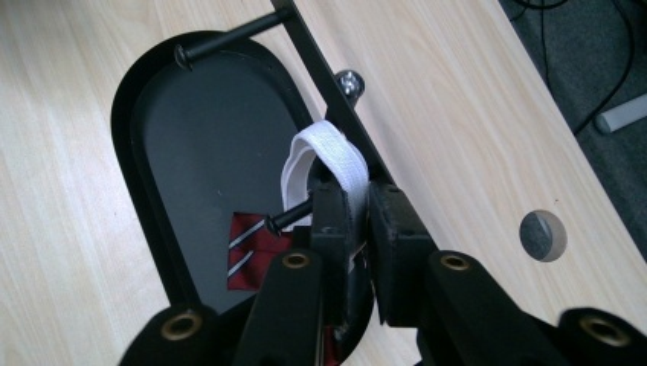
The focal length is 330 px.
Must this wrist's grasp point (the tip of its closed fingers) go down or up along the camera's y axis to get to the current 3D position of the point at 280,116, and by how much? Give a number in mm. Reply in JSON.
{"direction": "up", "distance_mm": 67}

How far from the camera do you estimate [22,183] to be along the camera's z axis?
0.899 ft

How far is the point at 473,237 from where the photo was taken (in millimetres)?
308

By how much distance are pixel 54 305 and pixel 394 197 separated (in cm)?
30.2

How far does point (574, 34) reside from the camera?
1.212m

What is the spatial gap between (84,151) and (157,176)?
67 mm

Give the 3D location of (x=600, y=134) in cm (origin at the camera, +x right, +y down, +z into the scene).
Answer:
(97.0, -16.7, 115.1)

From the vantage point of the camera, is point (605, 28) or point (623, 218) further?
point (605, 28)

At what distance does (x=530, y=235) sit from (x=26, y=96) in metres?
0.474

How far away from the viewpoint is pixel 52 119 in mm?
286

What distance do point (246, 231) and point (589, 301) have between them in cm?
32.5

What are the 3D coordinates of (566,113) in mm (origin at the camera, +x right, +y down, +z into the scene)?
(857, -243, 1156)

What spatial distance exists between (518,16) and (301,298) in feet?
4.875

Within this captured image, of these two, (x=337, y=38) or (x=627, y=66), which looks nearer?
(x=337, y=38)

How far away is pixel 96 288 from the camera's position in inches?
10.47

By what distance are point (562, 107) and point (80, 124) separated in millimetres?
1384

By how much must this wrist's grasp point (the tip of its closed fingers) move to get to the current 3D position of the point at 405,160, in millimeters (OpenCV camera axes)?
(69, -27, 202)

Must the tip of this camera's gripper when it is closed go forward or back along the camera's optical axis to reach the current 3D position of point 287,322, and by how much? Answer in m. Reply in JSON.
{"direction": "back", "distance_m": 0.059}

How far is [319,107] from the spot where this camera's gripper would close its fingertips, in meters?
0.217

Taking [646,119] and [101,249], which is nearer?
[101,249]

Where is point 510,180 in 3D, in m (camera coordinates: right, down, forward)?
(0.183, -0.002, 0.322)

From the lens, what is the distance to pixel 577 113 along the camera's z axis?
1159 millimetres

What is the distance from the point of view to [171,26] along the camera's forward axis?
0.312m

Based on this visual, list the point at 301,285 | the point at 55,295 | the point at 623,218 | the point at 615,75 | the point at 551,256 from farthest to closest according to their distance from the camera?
1. the point at 615,75
2. the point at 623,218
3. the point at 551,256
4. the point at 55,295
5. the point at 301,285

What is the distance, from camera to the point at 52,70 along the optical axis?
293 millimetres

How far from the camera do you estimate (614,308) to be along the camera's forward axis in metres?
0.312

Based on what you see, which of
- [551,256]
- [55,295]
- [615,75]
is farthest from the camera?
[615,75]
